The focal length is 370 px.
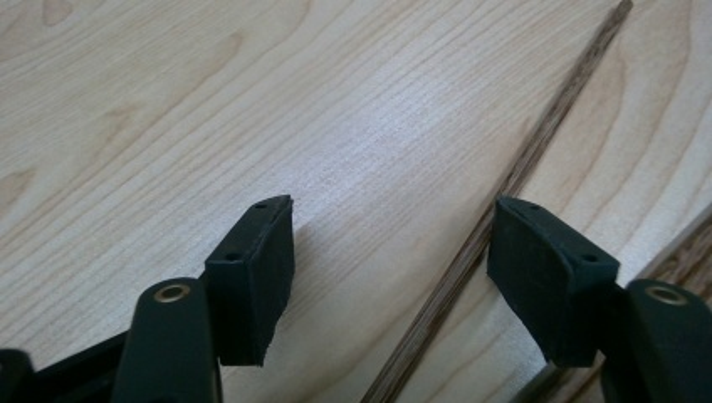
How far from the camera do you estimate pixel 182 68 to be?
0.131 m

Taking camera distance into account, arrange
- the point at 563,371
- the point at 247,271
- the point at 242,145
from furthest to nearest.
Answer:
the point at 242,145, the point at 563,371, the point at 247,271

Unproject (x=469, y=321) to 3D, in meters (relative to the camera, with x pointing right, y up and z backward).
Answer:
(0.031, -0.033, -0.101)

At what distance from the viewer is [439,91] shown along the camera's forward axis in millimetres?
127

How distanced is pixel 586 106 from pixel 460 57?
46 millimetres

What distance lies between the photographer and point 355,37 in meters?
0.135

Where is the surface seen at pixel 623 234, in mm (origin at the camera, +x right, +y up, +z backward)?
(81, -10, -109)

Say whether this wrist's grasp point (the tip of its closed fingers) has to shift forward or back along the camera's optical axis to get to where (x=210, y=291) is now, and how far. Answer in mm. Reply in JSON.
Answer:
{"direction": "back", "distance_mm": 47}

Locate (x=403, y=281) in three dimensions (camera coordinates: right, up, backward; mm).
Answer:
(14, -23, -105)

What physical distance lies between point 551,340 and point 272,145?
94 mm

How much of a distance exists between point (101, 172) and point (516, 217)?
124 millimetres

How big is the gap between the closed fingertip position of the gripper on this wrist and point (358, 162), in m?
0.023

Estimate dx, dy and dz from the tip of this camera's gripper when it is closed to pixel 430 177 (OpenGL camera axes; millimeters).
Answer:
(14, 15, -2)

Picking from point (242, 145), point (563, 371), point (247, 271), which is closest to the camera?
point (247, 271)

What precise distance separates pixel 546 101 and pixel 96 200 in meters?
0.152

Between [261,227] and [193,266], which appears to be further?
[193,266]

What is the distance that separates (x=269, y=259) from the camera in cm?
7.4

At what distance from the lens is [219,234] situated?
0.361 ft

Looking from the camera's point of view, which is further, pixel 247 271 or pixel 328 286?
pixel 328 286

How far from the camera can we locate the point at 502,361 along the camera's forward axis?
0.320 feet

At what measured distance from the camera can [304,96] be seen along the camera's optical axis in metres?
0.126

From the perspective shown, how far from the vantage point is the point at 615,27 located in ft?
0.447

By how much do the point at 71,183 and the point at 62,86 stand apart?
39 mm

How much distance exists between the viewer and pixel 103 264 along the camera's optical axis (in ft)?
0.351

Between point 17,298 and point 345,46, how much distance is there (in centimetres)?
12.9

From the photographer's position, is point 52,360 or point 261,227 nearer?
point 261,227

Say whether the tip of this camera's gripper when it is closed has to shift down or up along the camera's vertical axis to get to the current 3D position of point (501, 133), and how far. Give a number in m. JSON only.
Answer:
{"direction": "up", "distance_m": 0.030}
